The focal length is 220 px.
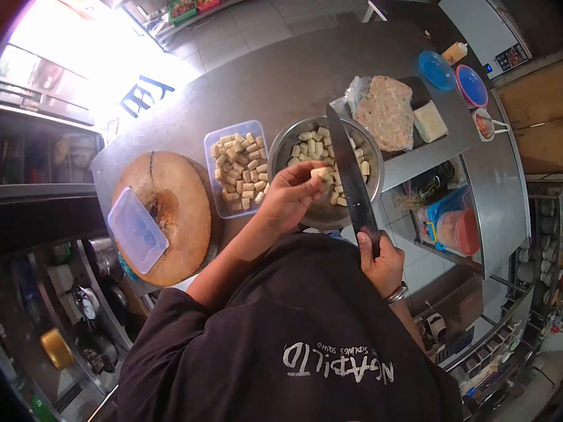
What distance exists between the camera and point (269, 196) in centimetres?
35.8

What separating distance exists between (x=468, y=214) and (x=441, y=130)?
64.1 centimetres

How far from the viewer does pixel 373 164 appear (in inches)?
19.98

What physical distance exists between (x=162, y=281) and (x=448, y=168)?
4.882ft

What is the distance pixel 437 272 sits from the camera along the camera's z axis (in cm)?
131.5

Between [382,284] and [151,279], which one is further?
[151,279]

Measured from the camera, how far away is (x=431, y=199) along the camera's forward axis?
3.530 feet

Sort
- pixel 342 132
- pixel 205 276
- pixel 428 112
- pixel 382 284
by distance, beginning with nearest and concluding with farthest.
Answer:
pixel 342 132 → pixel 382 284 → pixel 205 276 → pixel 428 112

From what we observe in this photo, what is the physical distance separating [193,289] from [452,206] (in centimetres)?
132.6

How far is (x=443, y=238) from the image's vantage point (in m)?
0.96

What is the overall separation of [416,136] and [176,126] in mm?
753

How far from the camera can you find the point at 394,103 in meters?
0.51

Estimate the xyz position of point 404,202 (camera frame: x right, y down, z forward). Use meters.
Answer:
(0.827, -0.057, 1.300)

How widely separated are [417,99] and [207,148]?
64.2cm

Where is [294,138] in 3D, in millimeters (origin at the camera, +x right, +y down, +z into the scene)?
(33, -191, 552)

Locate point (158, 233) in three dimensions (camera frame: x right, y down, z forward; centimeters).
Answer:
(-34.4, 6.1, 53.5)

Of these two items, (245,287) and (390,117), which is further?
(390,117)

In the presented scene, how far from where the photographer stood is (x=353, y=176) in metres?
0.28

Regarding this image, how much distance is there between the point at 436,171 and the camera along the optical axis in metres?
1.00

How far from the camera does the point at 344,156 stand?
27.3 centimetres

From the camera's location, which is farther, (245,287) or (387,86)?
(387,86)

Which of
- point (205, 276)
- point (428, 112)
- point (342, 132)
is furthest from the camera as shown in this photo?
point (428, 112)

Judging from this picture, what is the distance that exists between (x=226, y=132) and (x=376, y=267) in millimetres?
503
